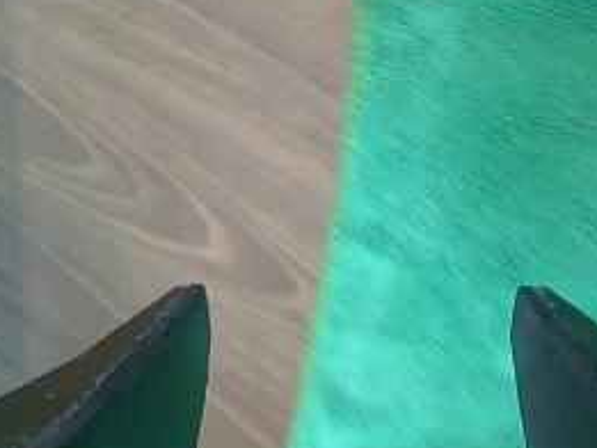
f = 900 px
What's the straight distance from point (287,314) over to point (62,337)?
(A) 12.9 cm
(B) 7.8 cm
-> A
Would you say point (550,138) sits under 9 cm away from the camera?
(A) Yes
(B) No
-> B
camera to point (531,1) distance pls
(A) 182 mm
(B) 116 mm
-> A
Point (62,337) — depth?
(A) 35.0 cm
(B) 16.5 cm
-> A
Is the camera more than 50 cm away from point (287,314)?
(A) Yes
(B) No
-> B
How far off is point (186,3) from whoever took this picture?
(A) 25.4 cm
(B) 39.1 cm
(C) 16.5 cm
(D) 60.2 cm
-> A
